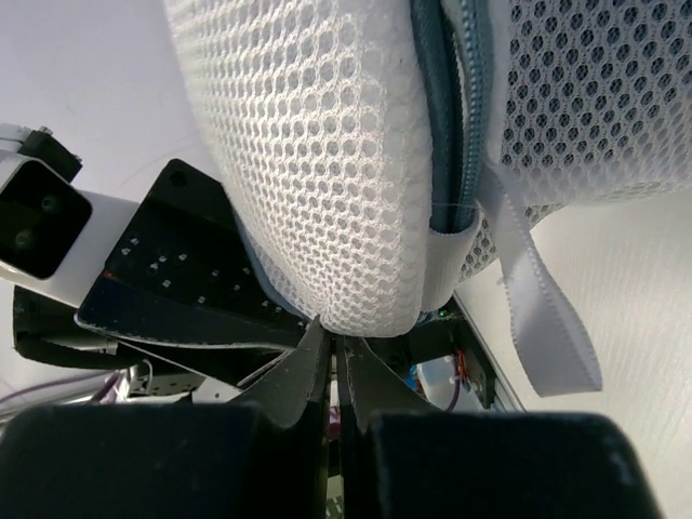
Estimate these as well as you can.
How far from the camera would you say the spot at pixel column 68, row 249 is in centimetres? Spell it out.
=> Eighteen centimetres.
How far from the camera would you say the spot at pixel column 378, row 330 is in centimetres? Spell it out.
=> Eleven centimetres.
How far from the camera would you say the spot at pixel column 329, row 356 is in centimetres? Spell it out.
=> Ten centimetres.
How far from the camera would you say the spot at pixel column 143, row 366 is in centimetres? Spell it out.
=> Thirty-one centimetres.
How far from the camera would you say the spot at pixel column 590, row 270 is in centimetres? Spell it out.
=> Twenty centimetres.
How far from the camera would you say the spot at pixel column 690, row 354 is in centimetres? Spell it out.
=> Sixteen centimetres.
Give me the range from the camera to the spot at pixel column 609, row 373. Use centimetres. Spell it out.
=> Twenty-one centimetres.
How distant is the spot at pixel column 690, row 354 from the spot at pixel column 329, row 356 in centimetres? Spell it out.
=> Fourteen centimetres.
